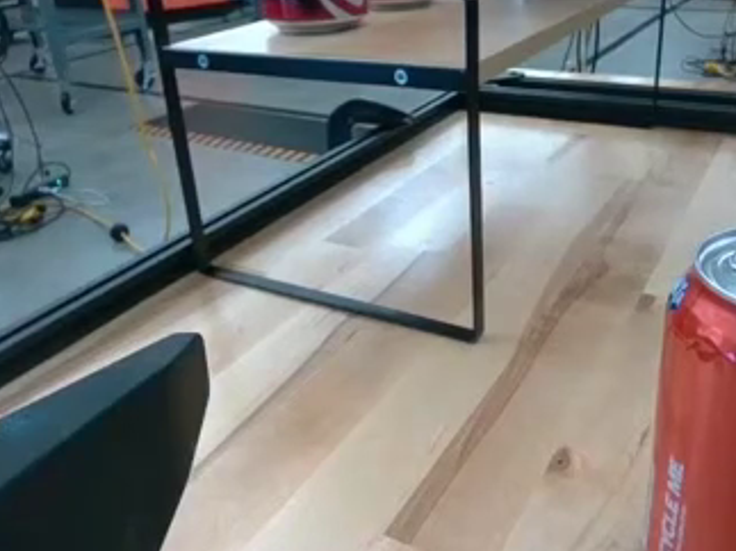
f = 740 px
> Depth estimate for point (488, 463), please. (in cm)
32.1 centimetres
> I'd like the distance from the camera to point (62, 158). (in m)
3.526 metres
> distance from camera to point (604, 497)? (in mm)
296 millimetres
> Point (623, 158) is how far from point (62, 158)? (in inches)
132.5 inches
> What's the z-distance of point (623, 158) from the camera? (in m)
0.623 metres
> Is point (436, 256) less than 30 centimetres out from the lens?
no
